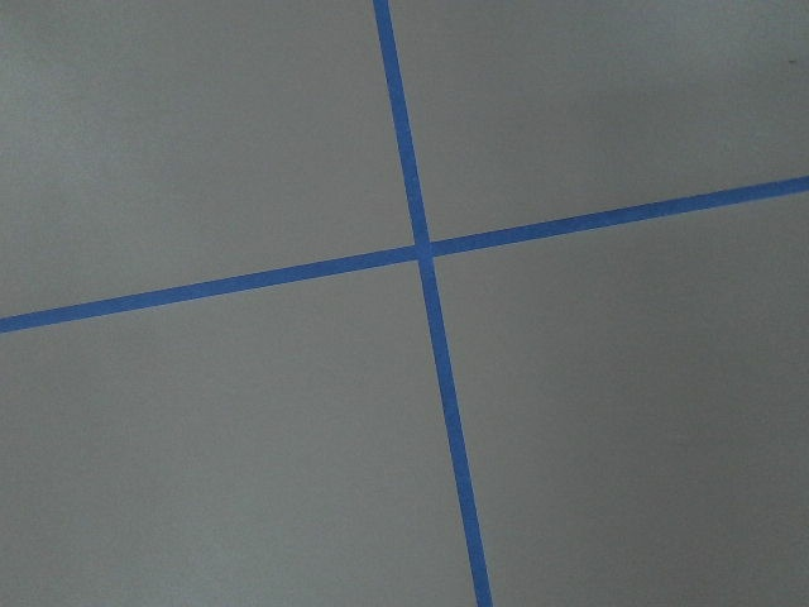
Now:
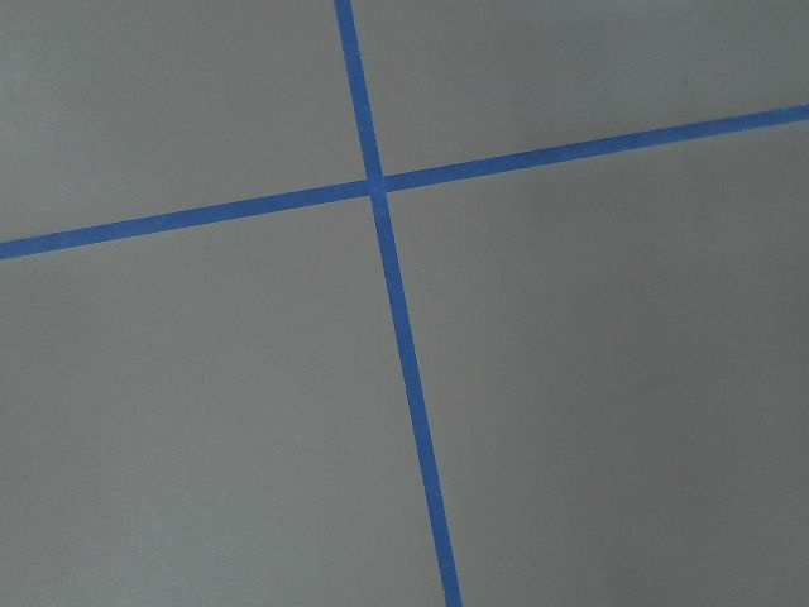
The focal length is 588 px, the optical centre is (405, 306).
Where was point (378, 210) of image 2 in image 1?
[425, 273]
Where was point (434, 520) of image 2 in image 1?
[474, 568]
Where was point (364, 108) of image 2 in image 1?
[414, 179]
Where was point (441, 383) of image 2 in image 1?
[483, 437]
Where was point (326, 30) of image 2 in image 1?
[380, 109]
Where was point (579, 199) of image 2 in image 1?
[619, 263]
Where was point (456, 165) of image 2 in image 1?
[500, 231]
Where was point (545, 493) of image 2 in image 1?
[583, 548]
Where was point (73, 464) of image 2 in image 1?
[149, 500]
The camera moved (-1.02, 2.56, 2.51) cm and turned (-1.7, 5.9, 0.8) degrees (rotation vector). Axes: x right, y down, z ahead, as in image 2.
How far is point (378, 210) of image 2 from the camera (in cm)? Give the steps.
In image 1: (425, 273)
Lens distortion: small
Corrected for the turn = (425, 273) rotated by (1.7, -5.9, -0.8) degrees = (364, 256)
Parallax in y = 256 − 210 = 46 px
Pixels from centre = 256 − 306 = -50 px
Depth = (focal length × move down − pixels from centre × move ahead) / parallax = (588 × 2.56 − (-50) × 2.51) / 46 = (1505.28 − (-125.5)) / 46 = 1630.78 / 46 = 35.5 cm
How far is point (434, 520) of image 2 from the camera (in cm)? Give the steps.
In image 1: (474, 568)
Lens distortion: small
Corrected for the turn = (474, 568) rotated by (1.7, -5.9, -0.8) degrees = (416, 545)
Parallax in y = 545 − 520 = 25 px
Pixels from centre = 545 − 306 = 239 px
Depth = (focal length × move down − pixels from centre × move ahead) / parallax = (588 × 2.56 − 239 × 2.51) / 25 = (1505.28 − 599.89) / 25 = 905.39 / 25 = 36.2 cm
